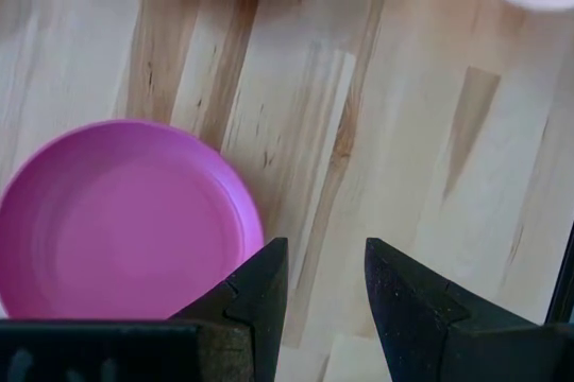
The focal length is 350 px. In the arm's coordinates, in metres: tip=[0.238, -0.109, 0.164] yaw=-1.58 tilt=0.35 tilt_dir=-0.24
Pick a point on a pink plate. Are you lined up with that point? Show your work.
Pink plate: pixel (117, 222)
Spot straight below the gripper: (295, 215)
Offset right in the picture ≈ -0.142 m
Offset up in the picture ≈ -0.004 m
Picture right, in the arm's axes = (cos(yaw), sin(yaw)) = (cos(-1.58), sin(-1.58)) = (-0.009, -1.000)
Picture up, in the arm's axes = (-sin(yaw), cos(yaw)) = (1.000, -0.009)
Move = offset right * picture right + offset up * picture up = -0.142 * (-0.009, -1.000) + (-0.004) * (1.000, -0.009) = (-0.003, 0.142) m
Target = tip + move = (0.238, -0.109) + (-0.003, 0.142) = (0.235, 0.033) m
Length of the move = sqrt((-0.003)^2 + 0.142^2) = 0.142 m
Lined up (within 0.02 m)? 0.142 >= 0.02, so no
